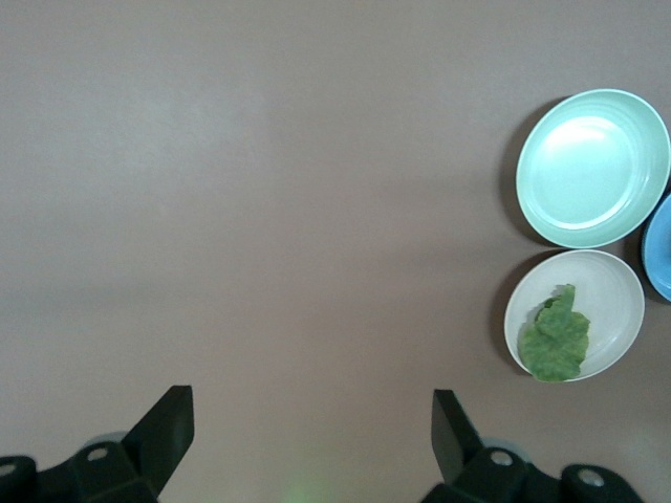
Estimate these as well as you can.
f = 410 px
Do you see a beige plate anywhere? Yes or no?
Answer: yes
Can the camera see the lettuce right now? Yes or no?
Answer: yes
